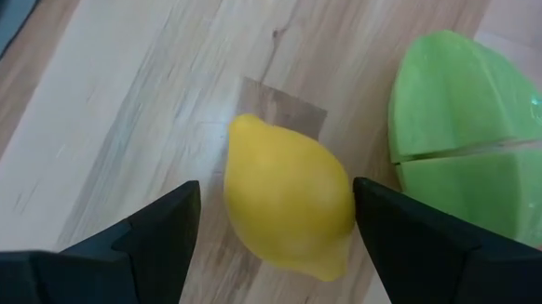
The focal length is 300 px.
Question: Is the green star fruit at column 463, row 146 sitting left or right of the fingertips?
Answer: Right

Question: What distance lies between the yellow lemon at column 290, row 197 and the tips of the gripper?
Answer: 0.014 m

